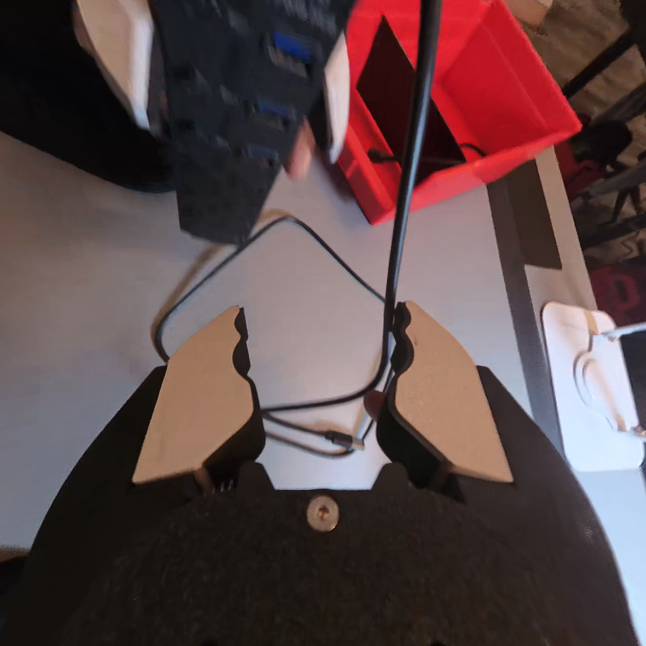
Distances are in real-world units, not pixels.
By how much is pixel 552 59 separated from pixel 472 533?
369.8 cm

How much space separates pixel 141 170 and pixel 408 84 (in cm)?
29.3

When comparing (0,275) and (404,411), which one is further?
(0,275)

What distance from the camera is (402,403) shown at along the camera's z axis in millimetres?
76

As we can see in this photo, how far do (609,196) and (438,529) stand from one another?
9.749 feet

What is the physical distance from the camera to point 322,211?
30.9cm

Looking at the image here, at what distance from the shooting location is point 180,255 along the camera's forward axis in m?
0.25

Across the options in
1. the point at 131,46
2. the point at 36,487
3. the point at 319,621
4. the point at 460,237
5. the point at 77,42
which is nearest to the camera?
the point at 319,621

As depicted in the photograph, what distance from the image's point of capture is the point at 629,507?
362 mm

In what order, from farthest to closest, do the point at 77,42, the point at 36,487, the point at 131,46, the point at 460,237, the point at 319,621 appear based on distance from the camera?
the point at 460,237, the point at 77,42, the point at 36,487, the point at 131,46, the point at 319,621

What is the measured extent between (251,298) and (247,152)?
0.16 m

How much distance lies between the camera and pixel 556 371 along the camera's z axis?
0.37m

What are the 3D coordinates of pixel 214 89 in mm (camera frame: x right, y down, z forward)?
(-36, -77, 89)

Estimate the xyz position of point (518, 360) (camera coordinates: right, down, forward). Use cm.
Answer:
(25.7, 4.9, 35.7)

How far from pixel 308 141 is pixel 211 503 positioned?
0.15 metres

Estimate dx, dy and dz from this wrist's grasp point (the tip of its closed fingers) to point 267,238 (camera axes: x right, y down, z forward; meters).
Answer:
(-0.057, -0.079, 0.136)

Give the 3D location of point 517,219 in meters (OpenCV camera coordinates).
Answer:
(0.307, -0.162, 0.426)

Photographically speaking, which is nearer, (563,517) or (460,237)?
(563,517)

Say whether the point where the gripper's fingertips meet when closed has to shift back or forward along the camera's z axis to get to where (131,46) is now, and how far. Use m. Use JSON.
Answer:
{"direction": "back", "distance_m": 0.072}

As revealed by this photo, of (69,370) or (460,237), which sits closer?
(69,370)

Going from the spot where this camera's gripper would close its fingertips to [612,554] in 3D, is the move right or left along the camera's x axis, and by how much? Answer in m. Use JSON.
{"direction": "right", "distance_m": 0.051}

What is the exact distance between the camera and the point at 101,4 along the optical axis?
0.235ft

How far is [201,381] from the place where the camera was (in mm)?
83

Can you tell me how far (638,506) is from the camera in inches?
14.51

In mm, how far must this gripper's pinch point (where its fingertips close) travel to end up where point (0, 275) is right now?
247

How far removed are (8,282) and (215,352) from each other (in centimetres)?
22.8

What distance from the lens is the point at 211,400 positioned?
3.00 inches
